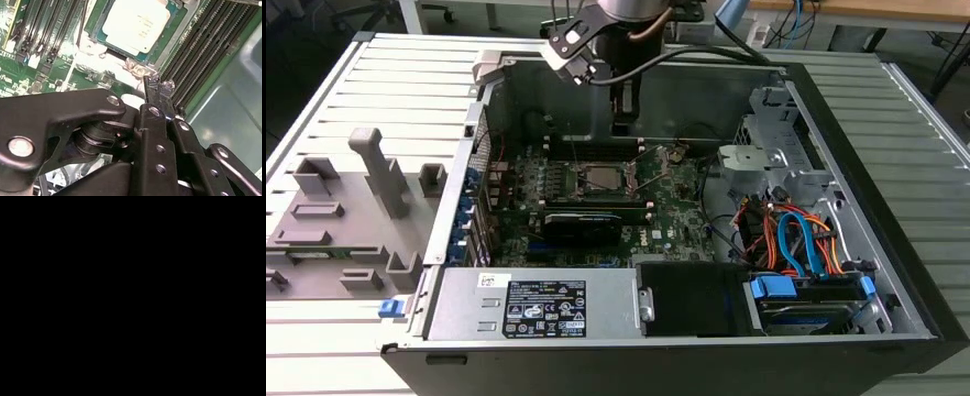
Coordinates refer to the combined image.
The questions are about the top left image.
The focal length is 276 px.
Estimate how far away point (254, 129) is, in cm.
18.6
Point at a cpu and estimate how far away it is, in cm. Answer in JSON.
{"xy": [139, 20], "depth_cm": 20.8}
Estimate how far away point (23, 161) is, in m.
0.07
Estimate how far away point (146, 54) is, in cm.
22.6
